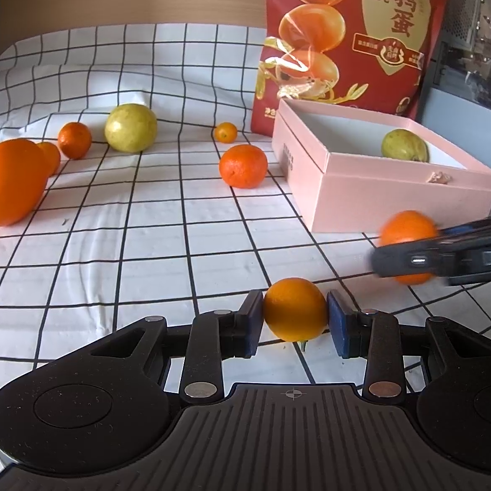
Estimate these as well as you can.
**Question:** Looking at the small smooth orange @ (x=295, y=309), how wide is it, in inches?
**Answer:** About 1.1 inches, judging by the image.

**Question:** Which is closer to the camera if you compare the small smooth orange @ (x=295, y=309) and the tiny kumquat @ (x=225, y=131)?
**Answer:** The small smooth orange sits closer.

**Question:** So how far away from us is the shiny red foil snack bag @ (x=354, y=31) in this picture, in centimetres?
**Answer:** It's about 36.1 centimetres away.

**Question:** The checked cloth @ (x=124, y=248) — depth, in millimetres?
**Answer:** The camera is 199 millimetres from the checked cloth @ (x=124, y=248).

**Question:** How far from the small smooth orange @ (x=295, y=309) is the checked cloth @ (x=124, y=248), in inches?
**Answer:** Approximately 5.4 inches.

